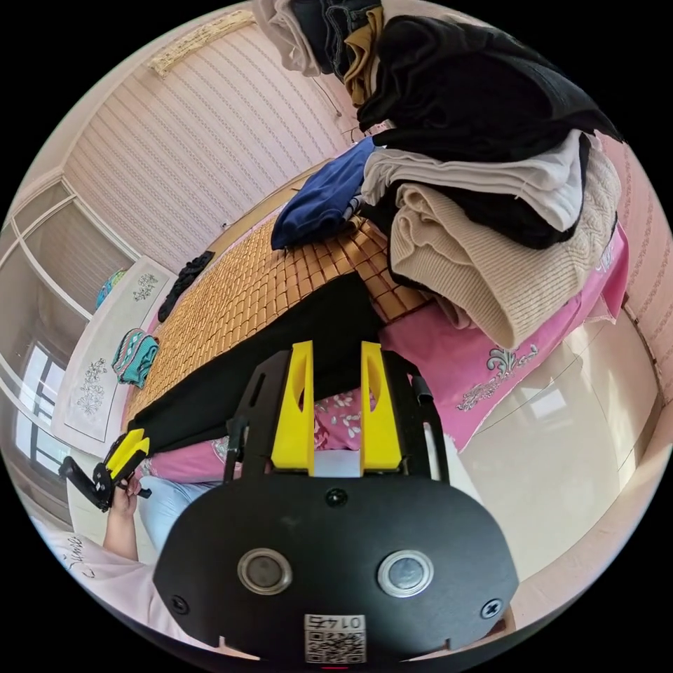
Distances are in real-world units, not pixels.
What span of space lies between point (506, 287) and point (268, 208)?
4.607 feet

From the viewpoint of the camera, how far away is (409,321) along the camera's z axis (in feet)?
0.726

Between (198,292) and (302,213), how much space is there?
0.756 m

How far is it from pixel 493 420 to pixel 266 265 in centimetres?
92.4

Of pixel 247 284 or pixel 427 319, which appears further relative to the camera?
pixel 247 284

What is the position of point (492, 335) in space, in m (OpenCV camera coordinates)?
(0.125, -0.007, 0.131)

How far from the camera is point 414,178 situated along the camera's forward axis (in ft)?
0.448

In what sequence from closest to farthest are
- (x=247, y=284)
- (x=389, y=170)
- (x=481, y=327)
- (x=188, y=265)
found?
(x=481, y=327) → (x=389, y=170) → (x=247, y=284) → (x=188, y=265)

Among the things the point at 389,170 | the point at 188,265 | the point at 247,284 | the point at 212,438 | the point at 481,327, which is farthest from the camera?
the point at 188,265

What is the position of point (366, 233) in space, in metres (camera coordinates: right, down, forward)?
(0.055, -0.213, 0.345)

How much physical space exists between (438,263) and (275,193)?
1924 millimetres

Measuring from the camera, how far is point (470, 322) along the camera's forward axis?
16.7 centimetres

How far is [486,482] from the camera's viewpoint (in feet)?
1.495

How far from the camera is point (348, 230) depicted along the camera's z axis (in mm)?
371

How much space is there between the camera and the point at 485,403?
0.304m

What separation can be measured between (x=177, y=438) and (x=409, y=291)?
1.773ft

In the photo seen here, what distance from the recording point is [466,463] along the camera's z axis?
1.739 feet

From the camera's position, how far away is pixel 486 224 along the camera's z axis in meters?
0.113

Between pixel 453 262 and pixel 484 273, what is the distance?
0.116 ft

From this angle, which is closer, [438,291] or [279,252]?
[438,291]

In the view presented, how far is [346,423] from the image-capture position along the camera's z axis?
22.3 cm

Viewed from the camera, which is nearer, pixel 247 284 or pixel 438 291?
pixel 438 291

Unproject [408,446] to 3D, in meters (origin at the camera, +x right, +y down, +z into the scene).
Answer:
(0.025, 0.036, 0.062)
